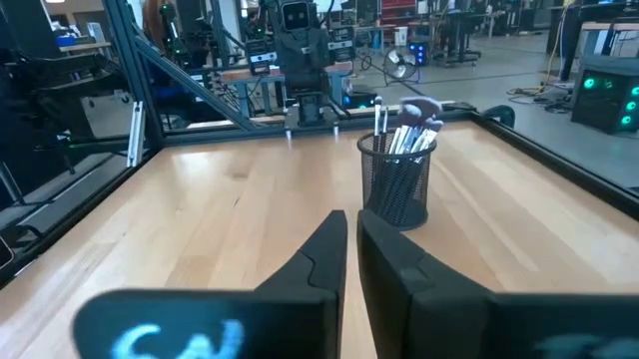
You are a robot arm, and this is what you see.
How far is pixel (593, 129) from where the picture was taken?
264.3 centimeters
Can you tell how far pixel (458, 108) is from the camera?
76.5 centimeters
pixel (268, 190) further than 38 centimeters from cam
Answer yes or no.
yes
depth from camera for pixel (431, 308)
5.5 centimeters
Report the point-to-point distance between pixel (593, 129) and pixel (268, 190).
317.8 centimeters
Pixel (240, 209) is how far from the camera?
46.5 centimeters
